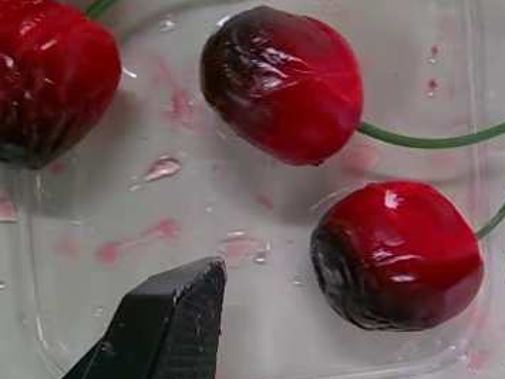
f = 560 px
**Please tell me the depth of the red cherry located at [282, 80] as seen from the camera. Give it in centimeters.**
10.2 centimeters

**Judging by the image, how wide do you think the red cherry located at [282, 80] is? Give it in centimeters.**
3.3 centimeters

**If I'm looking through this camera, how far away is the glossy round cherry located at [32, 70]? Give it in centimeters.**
9.6 centimeters

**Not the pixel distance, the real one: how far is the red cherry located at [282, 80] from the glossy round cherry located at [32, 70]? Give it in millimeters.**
44 millimeters

